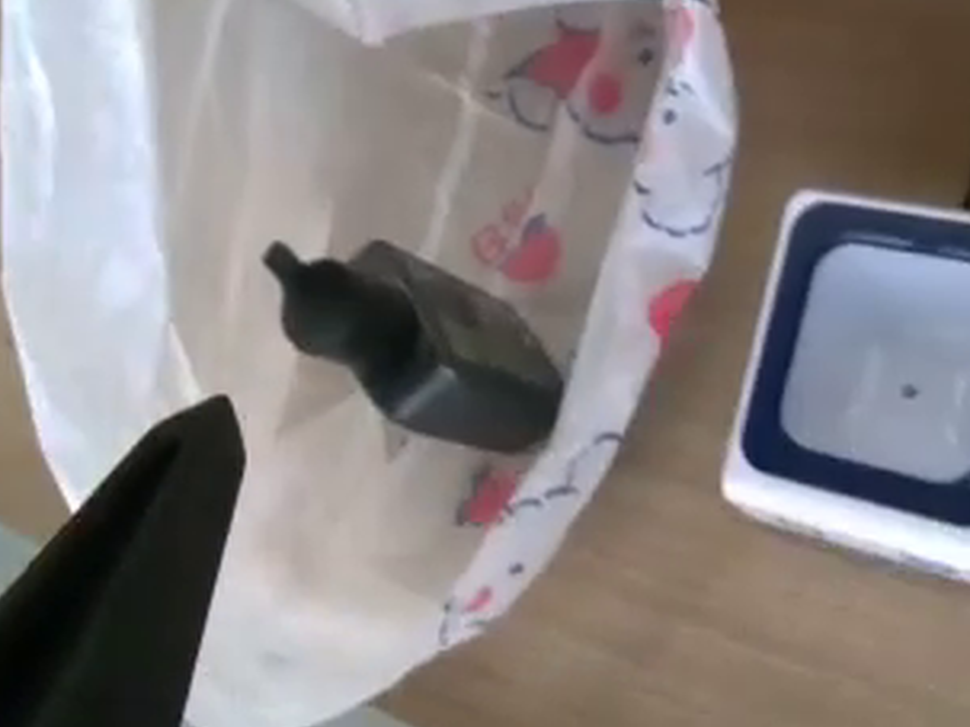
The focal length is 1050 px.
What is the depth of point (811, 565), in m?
0.383
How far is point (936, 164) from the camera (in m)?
0.381
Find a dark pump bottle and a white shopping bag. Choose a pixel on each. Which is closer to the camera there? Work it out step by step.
Dark pump bottle: pixel (456, 373), depth ≈ 35.8 cm
White shopping bag: pixel (315, 78), depth ≈ 44.0 cm
Depths: 35.8 < 44.0
Closer to the camera: dark pump bottle
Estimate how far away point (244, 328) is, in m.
0.451
